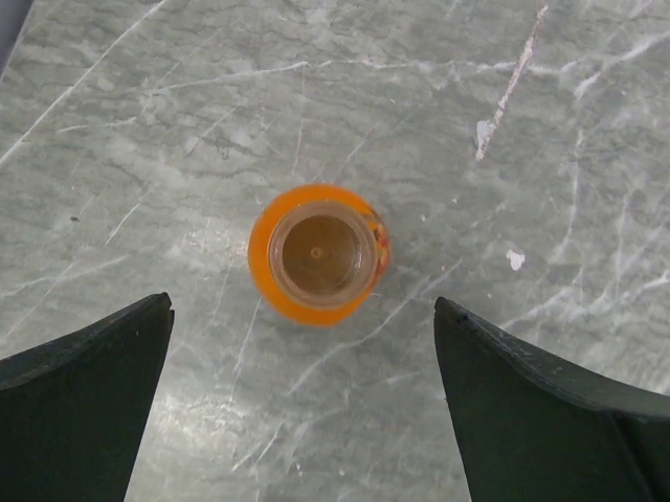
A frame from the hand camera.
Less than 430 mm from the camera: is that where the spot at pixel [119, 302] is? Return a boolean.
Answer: True
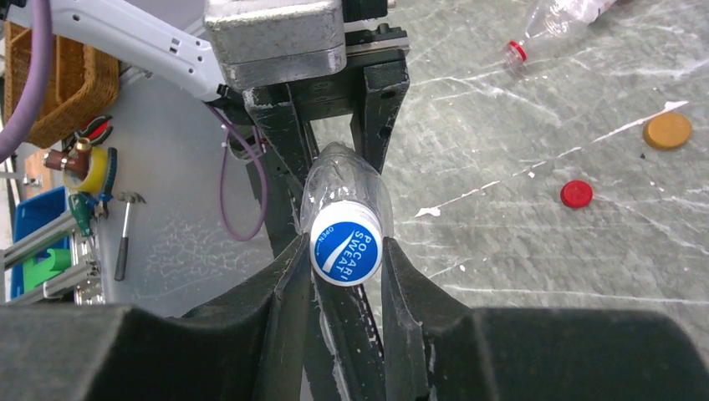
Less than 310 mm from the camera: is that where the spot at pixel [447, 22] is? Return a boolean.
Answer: False
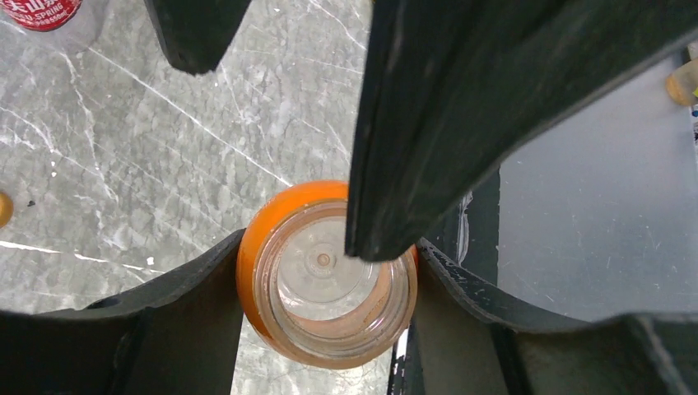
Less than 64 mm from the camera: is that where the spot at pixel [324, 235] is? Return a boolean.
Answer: False
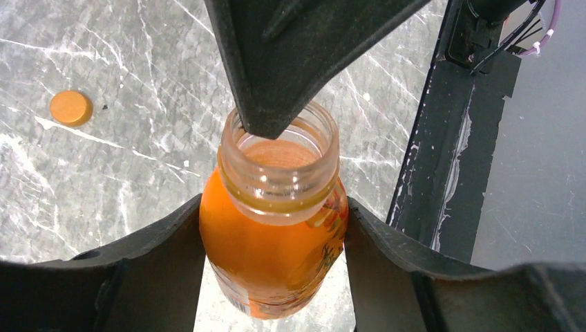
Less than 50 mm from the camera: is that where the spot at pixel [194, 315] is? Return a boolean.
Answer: False
